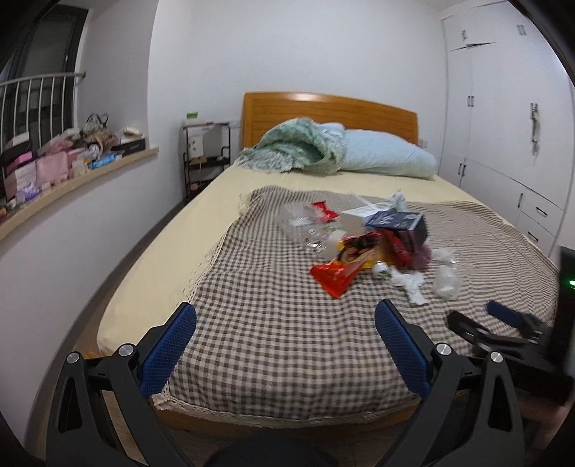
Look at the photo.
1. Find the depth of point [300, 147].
Close to 44.9 inches.
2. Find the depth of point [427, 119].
Close to 70.5 inches.
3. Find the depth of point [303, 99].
Close to 66.8 inches.
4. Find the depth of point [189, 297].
Close to 13.7 inches.
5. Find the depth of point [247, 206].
Close to 26.0 inches.
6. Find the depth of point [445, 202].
Close to 35.8 inches.
